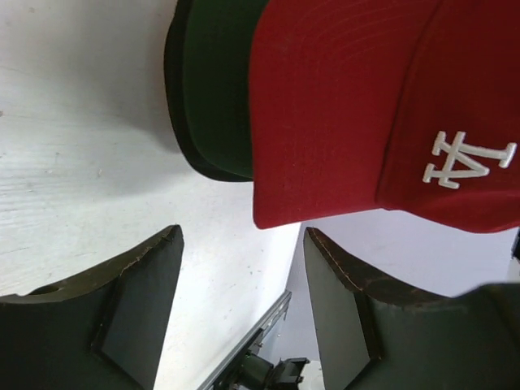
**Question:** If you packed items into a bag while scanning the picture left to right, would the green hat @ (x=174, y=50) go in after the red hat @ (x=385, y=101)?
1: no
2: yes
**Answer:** 1

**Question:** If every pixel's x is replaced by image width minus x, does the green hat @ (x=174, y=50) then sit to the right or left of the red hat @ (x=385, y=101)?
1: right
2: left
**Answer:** 1

